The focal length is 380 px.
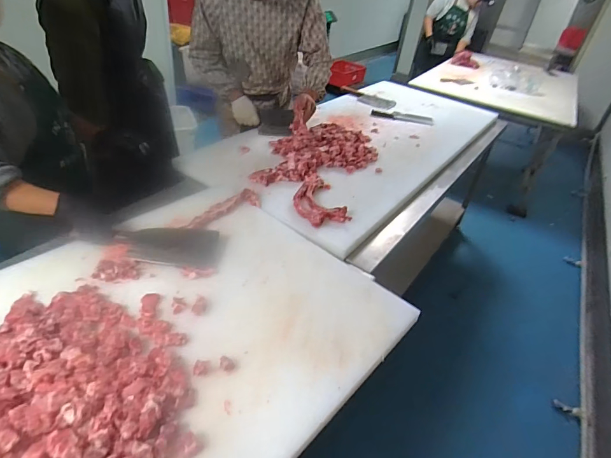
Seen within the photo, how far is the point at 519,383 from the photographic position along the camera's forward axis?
1.730m

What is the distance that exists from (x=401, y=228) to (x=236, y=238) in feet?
1.809

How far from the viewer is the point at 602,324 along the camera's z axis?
6.037 ft

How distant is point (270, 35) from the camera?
1.399 m

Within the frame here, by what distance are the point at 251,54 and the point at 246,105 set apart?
0.223 metres

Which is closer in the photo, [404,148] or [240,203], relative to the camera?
[240,203]

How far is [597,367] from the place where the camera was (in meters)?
1.624

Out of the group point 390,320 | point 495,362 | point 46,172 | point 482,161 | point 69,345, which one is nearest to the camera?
point 69,345

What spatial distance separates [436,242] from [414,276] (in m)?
0.289

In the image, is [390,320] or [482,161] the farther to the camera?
[482,161]

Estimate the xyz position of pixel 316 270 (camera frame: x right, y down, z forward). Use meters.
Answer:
(0.030, 0.109, 1.012)

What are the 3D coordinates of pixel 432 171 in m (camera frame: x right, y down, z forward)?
(0.508, -0.231, 1.529)

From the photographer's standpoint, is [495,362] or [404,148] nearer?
[404,148]

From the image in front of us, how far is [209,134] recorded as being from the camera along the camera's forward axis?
2.595 m

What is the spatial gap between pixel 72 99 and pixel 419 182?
4.003ft

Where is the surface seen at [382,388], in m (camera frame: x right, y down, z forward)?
(0.394, 0.820, 1.963)

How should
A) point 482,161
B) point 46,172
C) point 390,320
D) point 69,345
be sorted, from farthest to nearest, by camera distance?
point 482,161 > point 46,172 > point 390,320 > point 69,345

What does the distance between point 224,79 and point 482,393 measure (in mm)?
1818

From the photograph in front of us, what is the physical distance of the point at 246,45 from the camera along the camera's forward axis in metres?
1.410

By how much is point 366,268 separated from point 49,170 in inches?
35.63

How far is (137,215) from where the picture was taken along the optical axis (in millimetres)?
1091

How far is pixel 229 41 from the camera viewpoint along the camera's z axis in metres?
1.396

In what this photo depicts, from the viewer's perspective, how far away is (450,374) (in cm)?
192.2
